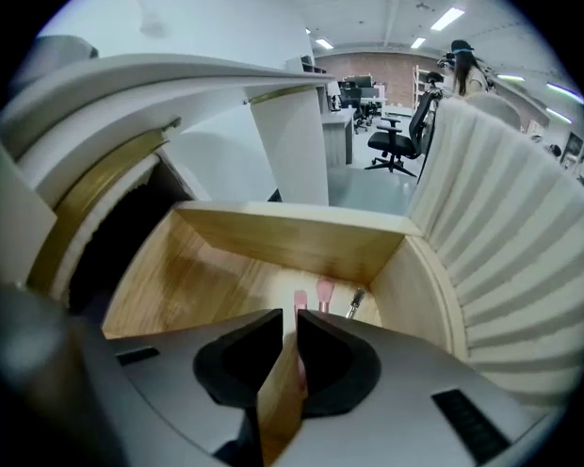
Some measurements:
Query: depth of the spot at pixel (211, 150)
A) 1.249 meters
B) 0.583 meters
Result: B)
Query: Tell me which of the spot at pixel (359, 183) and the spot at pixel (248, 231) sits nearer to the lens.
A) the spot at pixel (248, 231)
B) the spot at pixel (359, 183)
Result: A)
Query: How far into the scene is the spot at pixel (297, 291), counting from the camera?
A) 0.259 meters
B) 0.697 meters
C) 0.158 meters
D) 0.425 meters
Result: C)
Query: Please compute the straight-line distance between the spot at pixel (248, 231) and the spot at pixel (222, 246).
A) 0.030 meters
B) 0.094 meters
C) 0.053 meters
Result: B)
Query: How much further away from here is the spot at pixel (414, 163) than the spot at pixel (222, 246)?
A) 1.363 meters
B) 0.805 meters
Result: A)
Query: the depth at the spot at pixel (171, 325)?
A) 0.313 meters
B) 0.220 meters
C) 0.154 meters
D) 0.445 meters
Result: C)
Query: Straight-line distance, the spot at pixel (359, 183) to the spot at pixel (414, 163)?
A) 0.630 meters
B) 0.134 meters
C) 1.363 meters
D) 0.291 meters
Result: C)
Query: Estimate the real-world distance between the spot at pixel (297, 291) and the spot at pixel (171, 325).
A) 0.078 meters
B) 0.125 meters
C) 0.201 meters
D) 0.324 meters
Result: C)
